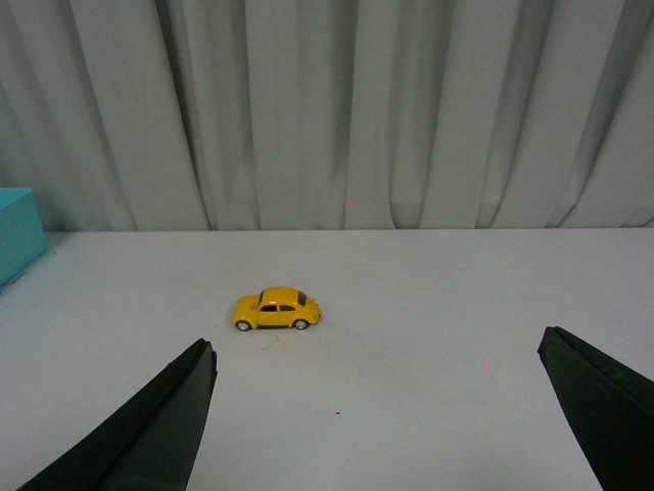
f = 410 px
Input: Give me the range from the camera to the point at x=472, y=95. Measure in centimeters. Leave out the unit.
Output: 54.7
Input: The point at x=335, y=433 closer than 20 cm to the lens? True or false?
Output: false
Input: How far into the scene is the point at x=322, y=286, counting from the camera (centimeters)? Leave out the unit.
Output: 56.8
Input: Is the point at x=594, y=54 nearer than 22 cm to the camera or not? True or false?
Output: false
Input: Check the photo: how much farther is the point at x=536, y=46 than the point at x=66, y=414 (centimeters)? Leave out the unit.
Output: 13.4
